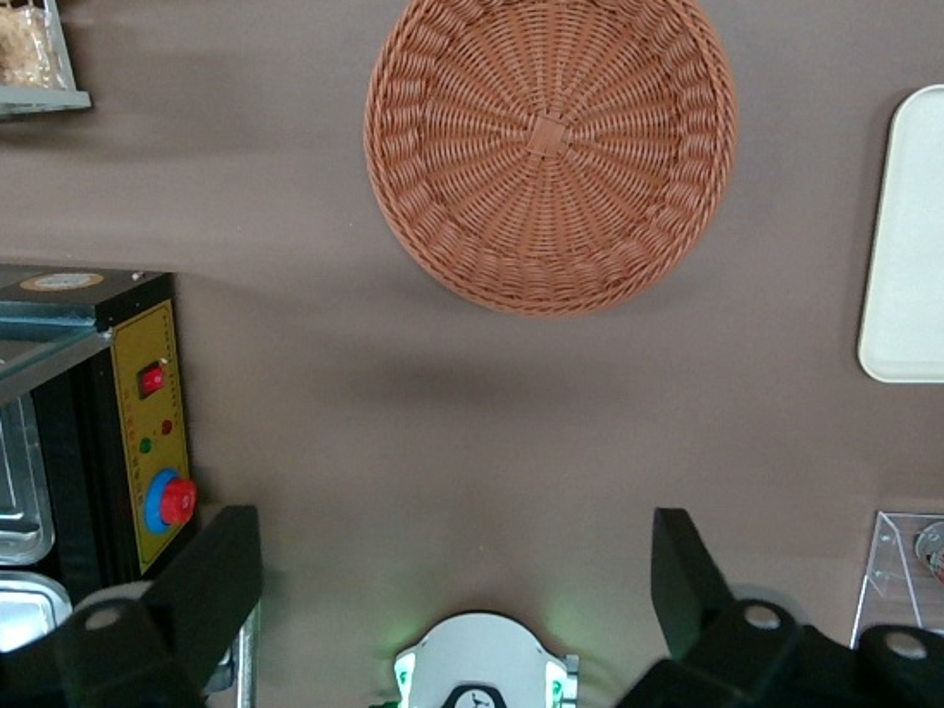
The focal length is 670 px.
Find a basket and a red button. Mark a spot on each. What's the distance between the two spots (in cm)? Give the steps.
Basket: pixel (550, 114), depth ≈ 56.2 cm
Red button: pixel (180, 496), depth ≈ 63.5 cm
Gap across the image ≈ 49.0 cm
Depth gap = 63.5 - 56.2 = 7.3 cm
Distance = sqrt(gap across the image^2 + depth gap^2) = sqrt(49.0^2 + 7.3^2) = 49.5 cm
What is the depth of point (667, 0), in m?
0.493
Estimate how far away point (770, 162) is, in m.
0.578
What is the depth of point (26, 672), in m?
0.099
